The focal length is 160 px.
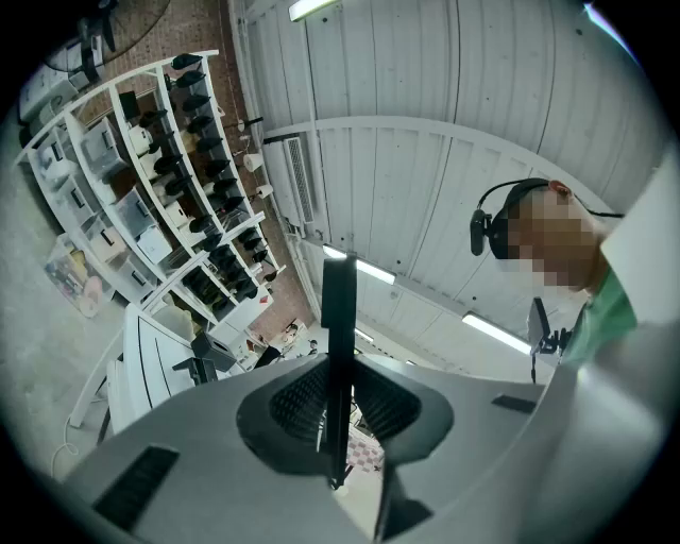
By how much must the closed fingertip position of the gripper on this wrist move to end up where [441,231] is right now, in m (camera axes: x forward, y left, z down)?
(1.543, -1.178, -0.552)

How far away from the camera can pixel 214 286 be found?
190.8 centimetres

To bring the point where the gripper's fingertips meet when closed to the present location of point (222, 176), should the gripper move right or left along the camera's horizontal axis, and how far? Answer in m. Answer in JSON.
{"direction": "left", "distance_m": 1.417}

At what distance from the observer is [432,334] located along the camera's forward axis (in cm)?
286.7

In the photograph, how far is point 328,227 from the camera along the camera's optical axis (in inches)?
112.33

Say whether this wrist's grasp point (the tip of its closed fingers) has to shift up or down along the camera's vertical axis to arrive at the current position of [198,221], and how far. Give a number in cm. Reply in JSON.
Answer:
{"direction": "up", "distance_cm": 61.8}

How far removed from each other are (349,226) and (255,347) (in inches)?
133.43

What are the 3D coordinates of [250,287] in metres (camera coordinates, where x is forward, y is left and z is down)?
(2.312, 1.386, 0.211)

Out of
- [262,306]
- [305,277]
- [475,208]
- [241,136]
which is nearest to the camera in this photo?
[475,208]

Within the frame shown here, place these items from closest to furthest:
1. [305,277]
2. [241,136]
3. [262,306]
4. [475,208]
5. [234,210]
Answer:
[475,208] → [241,136] → [234,210] → [262,306] → [305,277]

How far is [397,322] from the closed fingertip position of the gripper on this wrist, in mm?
3723

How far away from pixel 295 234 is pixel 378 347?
4.431 metres

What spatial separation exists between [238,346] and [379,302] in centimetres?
313.2

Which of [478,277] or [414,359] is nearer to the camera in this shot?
[478,277]

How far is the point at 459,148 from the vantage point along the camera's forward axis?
1012mm

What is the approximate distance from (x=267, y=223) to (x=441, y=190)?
2.898 m

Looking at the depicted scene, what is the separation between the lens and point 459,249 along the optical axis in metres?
1.622

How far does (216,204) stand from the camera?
1542 mm

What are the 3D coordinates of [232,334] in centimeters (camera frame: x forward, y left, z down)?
(244.9, 190.0, 107.3)

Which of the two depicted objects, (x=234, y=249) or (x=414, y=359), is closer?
(x=234, y=249)

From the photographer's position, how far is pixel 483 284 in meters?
1.626

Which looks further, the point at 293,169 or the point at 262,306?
the point at 262,306

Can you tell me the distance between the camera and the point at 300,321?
5239 mm

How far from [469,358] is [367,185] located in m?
3.759

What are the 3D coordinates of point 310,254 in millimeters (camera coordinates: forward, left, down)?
(4029, 726, -494)

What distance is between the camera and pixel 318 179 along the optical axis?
2.087 m

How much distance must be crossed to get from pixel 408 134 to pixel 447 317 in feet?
8.655
